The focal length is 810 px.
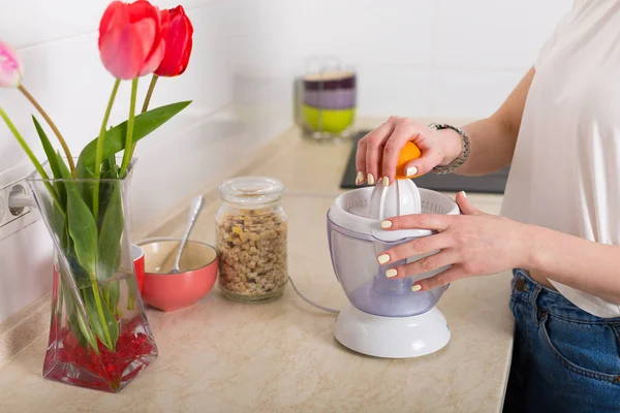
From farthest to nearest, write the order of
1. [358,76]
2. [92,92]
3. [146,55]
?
[358,76] > [92,92] > [146,55]

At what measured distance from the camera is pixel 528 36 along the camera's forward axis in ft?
7.25

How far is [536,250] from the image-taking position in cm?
101

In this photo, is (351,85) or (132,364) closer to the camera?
(132,364)

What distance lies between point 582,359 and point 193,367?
537 mm

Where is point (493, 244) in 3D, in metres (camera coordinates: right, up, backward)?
(0.22, -0.05, -0.99)

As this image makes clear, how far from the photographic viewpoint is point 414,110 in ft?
7.72

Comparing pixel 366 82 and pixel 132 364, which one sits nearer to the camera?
pixel 132 364

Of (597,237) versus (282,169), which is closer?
(597,237)

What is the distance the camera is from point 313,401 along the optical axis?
0.96 meters

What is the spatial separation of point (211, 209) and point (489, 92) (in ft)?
3.36

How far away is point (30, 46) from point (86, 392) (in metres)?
0.45

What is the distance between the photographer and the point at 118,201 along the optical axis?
943 mm

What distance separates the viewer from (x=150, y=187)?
57.0 inches

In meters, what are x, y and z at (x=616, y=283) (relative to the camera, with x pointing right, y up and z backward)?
(0.39, -0.10, -1.04)

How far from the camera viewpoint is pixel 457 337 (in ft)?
3.68

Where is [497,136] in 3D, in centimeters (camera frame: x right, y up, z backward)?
(32, 12, -141)

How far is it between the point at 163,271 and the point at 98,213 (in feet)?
1.03

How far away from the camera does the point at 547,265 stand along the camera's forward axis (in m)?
1.02

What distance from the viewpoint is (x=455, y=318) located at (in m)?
1.18

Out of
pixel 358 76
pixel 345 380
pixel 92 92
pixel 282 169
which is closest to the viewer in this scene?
pixel 345 380

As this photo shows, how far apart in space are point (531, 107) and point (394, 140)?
0.33 meters

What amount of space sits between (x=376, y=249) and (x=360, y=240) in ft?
0.08
